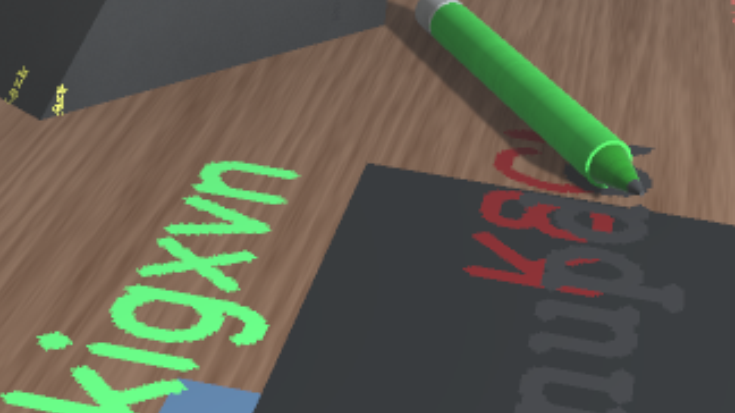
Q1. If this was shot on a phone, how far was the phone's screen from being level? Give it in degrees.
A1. 64°

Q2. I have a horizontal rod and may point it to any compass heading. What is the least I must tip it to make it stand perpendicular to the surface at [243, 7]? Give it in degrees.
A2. 0°

